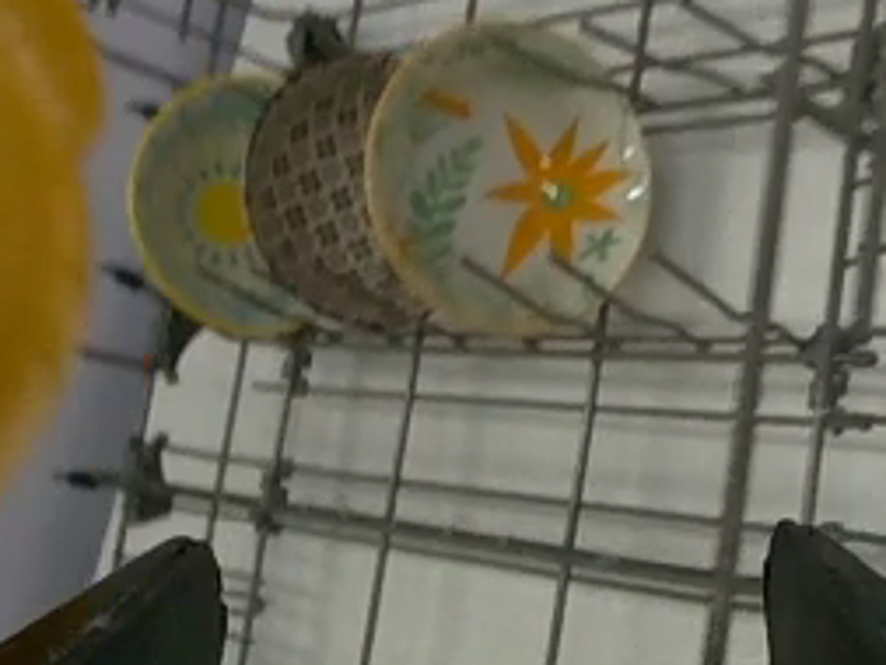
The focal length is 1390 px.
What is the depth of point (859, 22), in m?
0.523
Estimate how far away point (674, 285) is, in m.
0.560
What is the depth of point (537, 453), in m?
0.593
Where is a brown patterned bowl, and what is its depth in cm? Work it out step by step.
Pixel: (306, 152)
Edge pixels: (313, 67), (341, 321)
Apparent span = √((341 − 313)² + (321 − 67)²) = 256 px
Real span ≈ 10.7 cm
Distance = focal length × real span / apparent span = 1390 × 10.7 / 256 = 58.1 cm
